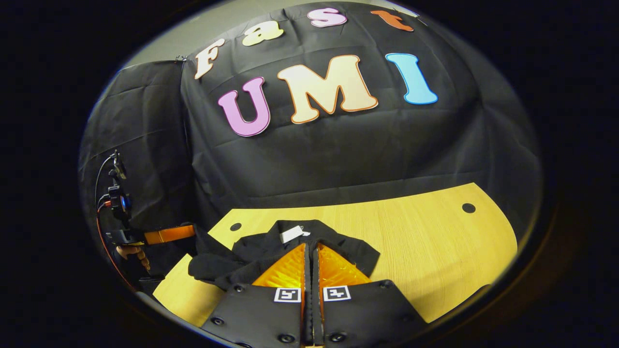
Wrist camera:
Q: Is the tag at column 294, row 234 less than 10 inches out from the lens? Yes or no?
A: no
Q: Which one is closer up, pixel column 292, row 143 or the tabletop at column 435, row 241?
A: the tabletop at column 435, row 241
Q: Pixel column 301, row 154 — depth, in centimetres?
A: approximately 69 centimetres
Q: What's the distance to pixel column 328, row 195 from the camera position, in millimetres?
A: approximately 761 millimetres
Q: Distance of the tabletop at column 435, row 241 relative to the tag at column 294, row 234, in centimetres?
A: approximately 41 centimetres
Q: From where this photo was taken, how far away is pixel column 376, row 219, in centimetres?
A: approximately 44 centimetres
